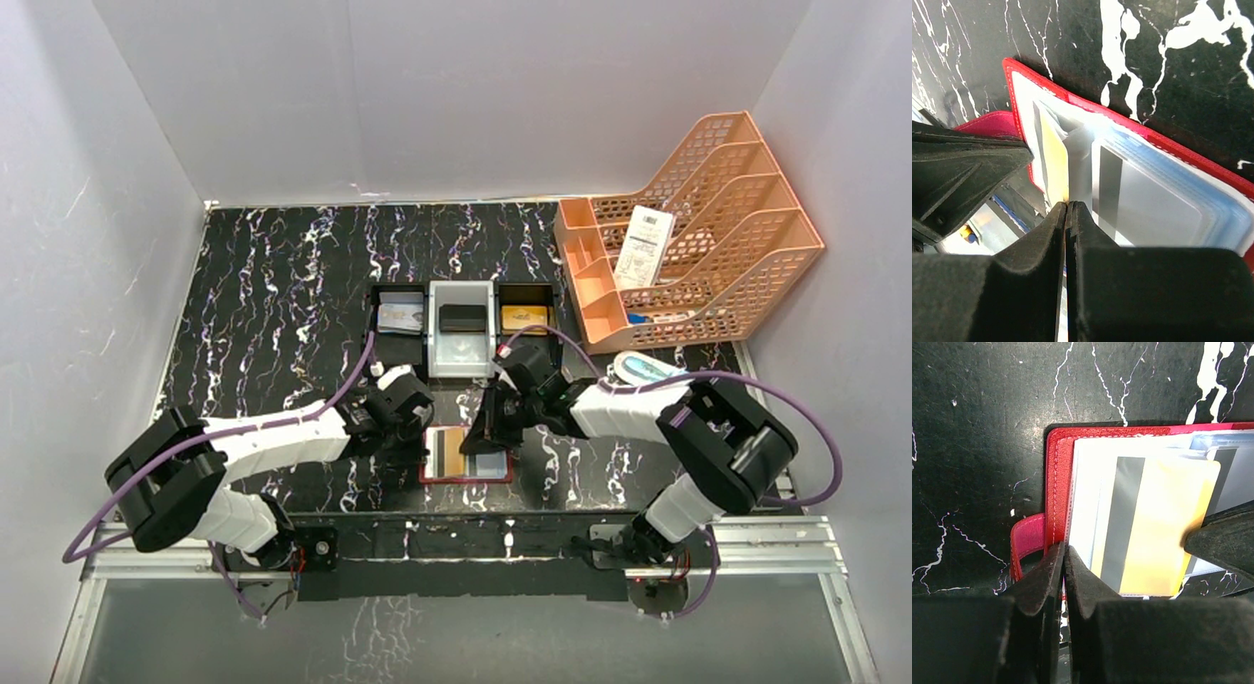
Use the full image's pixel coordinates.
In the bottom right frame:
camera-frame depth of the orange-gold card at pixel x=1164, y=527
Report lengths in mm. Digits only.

148

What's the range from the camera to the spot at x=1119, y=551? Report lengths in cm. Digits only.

15.4

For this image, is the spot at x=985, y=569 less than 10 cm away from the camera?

no

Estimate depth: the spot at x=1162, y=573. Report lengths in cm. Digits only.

16.3

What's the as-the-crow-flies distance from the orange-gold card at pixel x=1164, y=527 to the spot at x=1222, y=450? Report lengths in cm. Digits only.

5.0

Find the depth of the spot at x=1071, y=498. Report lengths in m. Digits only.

0.132

